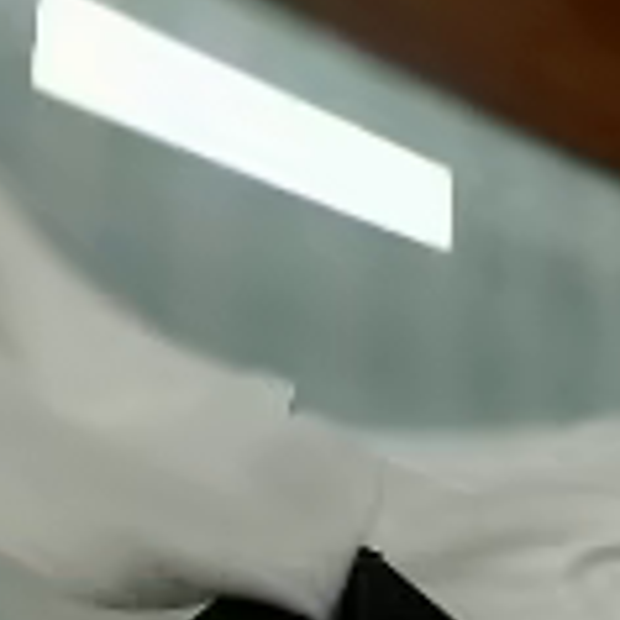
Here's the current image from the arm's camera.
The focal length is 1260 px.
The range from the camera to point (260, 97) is 0.673 m.
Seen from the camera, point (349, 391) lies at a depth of 0.649 m.
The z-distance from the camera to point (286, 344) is 0.632 m.
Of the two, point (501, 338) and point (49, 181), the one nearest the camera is point (49, 181).
